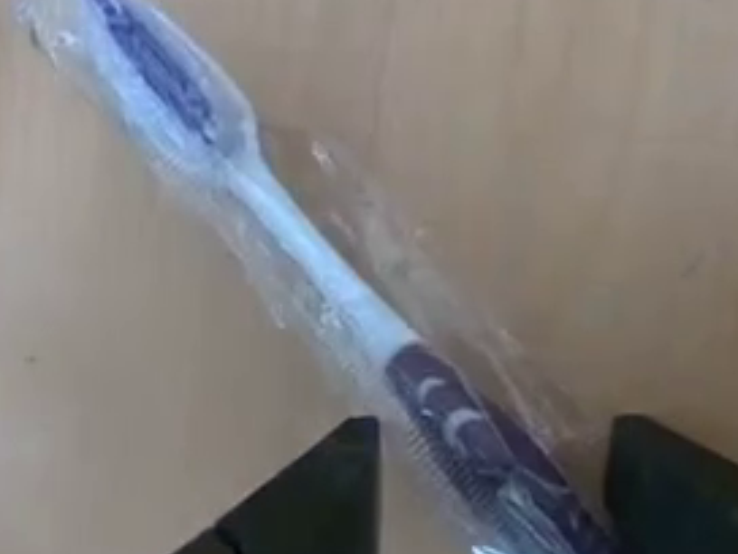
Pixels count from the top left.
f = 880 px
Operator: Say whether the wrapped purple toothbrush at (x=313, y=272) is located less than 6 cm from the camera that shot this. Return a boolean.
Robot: False
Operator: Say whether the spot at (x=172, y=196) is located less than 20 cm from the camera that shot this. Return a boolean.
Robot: True
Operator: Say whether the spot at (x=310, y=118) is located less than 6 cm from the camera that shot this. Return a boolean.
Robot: False
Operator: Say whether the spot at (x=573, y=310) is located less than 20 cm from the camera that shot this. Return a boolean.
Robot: True
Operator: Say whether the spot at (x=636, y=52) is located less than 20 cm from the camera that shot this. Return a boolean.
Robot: True
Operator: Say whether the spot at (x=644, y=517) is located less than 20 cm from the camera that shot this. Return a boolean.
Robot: True
